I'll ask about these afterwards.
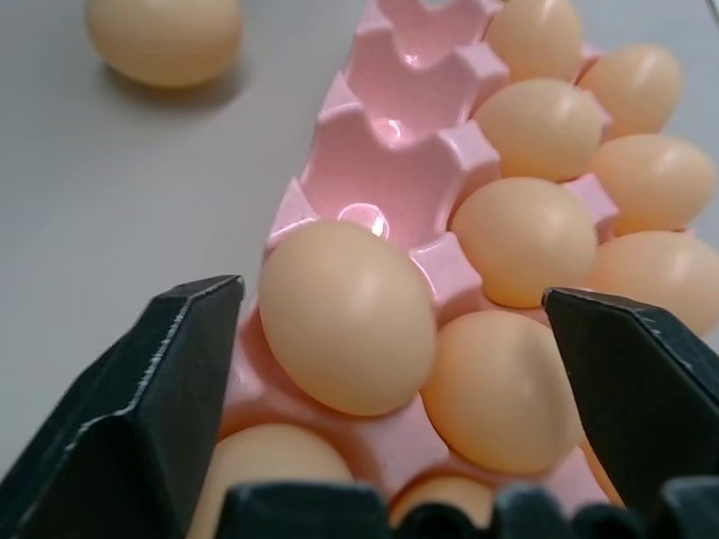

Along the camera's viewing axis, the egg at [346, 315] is 10.1 centimeters out.
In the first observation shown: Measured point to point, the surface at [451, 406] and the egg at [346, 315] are 3.5 centimeters apart.
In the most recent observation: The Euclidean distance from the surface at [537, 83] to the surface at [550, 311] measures 9.8 centimeters.
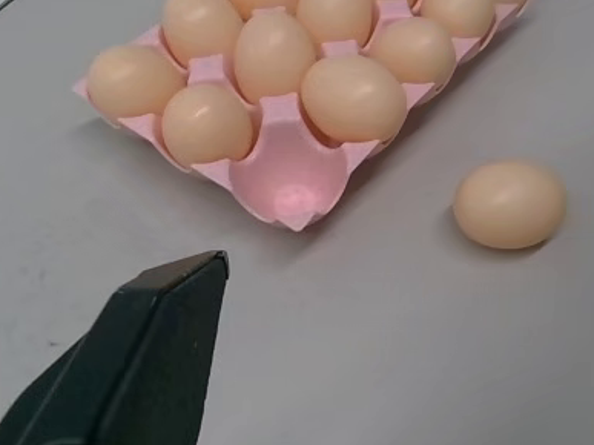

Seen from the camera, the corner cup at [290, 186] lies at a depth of 27.0 centimeters.
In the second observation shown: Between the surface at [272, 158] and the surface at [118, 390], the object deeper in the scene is the surface at [272, 158].
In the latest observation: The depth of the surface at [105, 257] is 26.3 centimeters.
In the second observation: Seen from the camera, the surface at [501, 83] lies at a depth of 32.5 centimeters.
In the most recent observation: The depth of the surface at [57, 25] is 36.5 centimeters.
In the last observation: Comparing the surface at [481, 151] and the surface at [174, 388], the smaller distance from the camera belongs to the surface at [174, 388].
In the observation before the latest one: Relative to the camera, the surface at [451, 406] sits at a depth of 11.2 centimeters.
